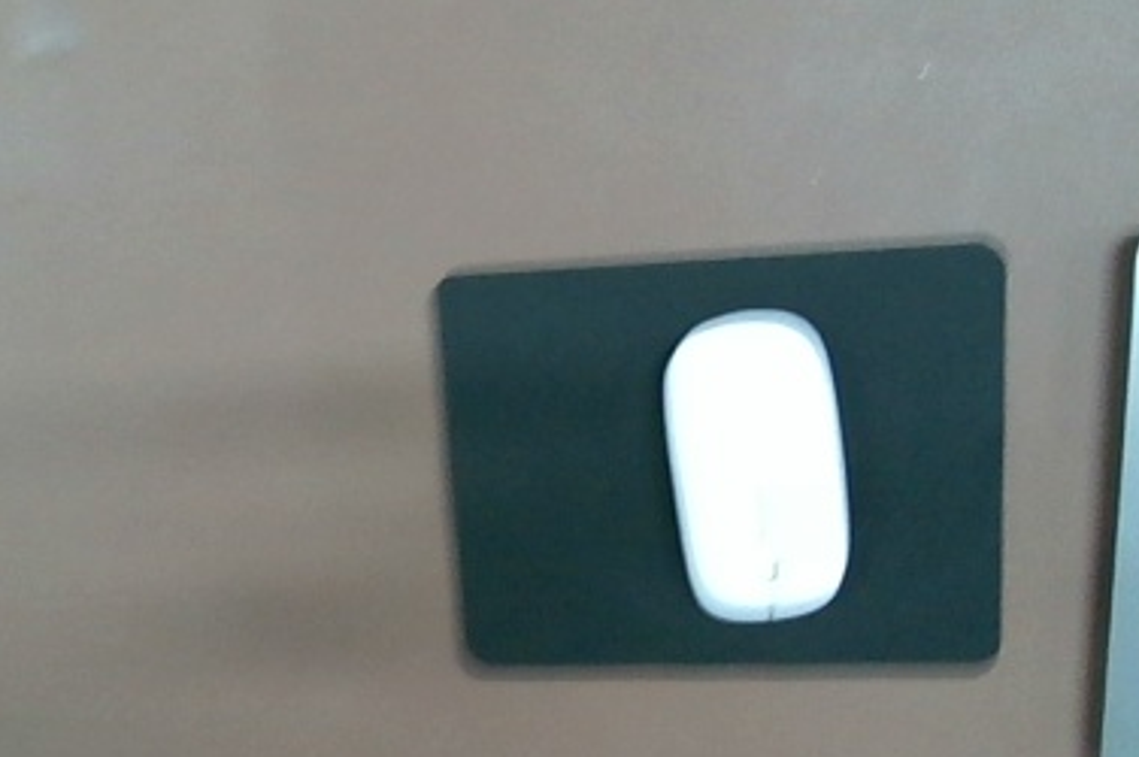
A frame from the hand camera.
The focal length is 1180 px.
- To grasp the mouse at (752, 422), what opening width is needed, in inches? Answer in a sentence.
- To fit around the mouse at (752, 422), the fingers should spread 2.4 in.
